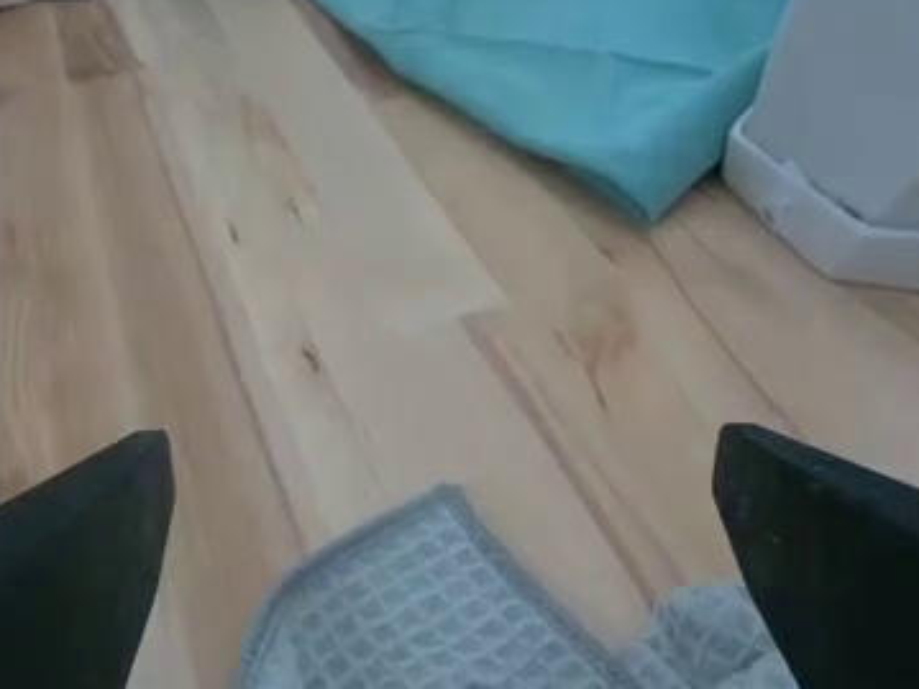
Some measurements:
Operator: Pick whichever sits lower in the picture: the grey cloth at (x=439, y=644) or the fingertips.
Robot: The grey cloth at (x=439, y=644)
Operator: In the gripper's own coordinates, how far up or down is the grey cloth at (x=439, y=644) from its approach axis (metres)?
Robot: 0.082 meters down
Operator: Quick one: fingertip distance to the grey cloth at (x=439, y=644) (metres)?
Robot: About 0.100 meters
